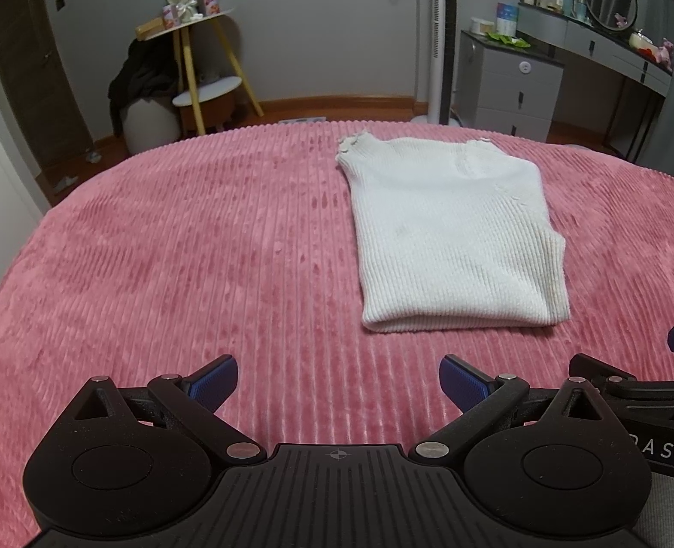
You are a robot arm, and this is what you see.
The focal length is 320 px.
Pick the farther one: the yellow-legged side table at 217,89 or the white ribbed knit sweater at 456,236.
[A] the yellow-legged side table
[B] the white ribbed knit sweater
[A]
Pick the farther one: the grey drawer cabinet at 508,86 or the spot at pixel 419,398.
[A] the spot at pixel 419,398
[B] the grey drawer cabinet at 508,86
[B]
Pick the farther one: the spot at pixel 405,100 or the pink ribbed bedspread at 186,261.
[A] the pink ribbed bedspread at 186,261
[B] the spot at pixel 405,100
[B]
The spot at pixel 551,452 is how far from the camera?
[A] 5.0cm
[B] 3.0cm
[A]
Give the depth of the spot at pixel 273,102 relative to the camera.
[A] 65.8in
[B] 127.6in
[A]
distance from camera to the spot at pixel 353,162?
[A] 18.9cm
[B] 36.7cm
[B]
